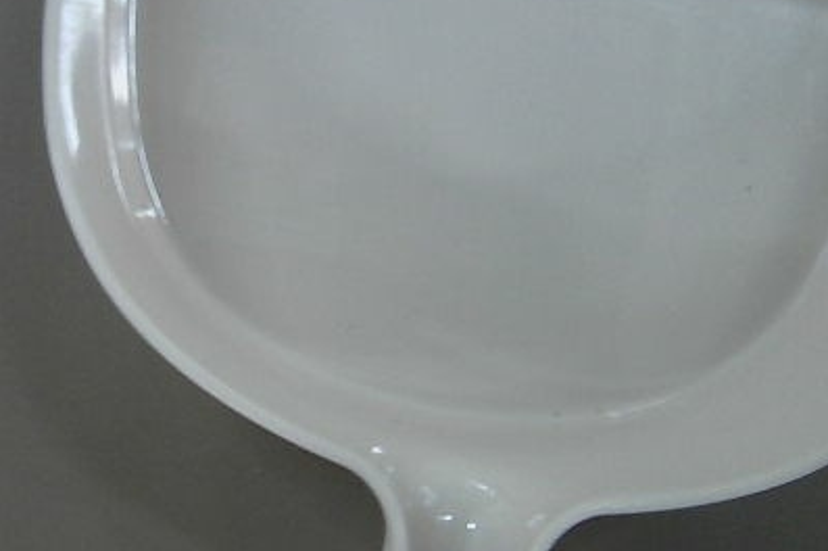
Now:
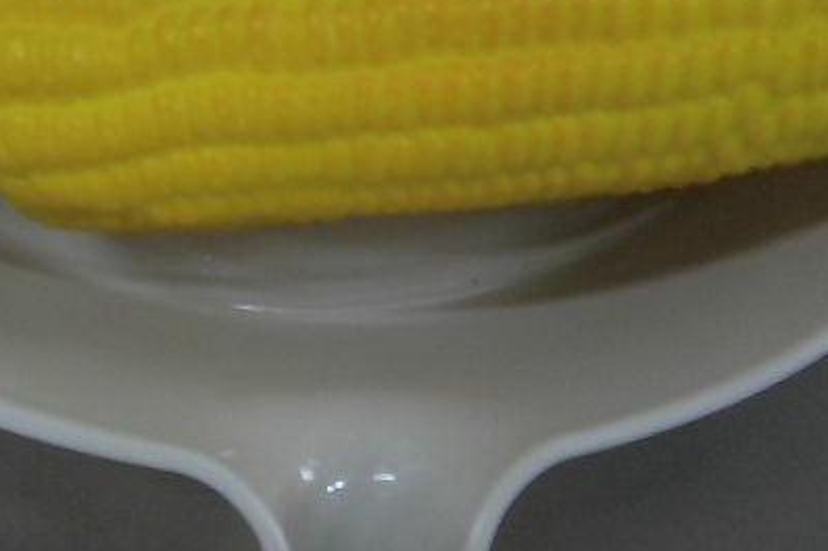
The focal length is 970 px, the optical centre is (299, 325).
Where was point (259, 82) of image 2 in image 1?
out of view
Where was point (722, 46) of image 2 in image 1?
out of view
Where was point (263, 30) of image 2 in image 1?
out of view
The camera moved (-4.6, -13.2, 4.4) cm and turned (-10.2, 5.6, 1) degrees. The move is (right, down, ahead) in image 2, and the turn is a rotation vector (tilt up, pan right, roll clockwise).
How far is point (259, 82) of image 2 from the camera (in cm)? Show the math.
Match in image 1: out of view, so can't triangulate
Depth by eye ≈ 12.9 cm
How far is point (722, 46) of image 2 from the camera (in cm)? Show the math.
Match in image 1: out of view, so can't triangulate
Depth by eye ≈ 12.4 cm
